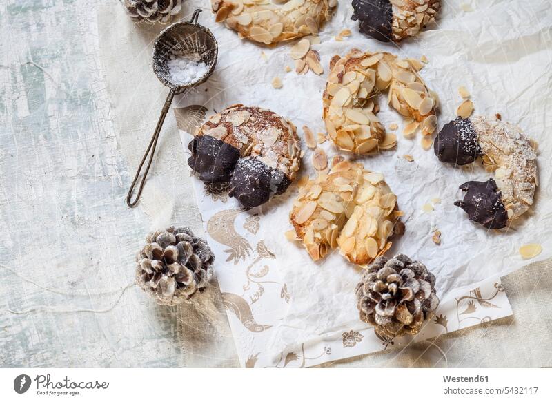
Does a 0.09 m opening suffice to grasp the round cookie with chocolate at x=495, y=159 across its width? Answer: yes
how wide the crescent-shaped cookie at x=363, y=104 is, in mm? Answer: approx. 75 mm
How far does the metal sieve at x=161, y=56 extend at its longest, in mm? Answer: approx. 152 mm
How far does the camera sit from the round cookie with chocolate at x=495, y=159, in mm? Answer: approx. 615 mm
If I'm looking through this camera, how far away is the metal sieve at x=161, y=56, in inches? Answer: approx. 25.3 in
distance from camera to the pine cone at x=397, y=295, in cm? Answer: approx. 57.3 cm
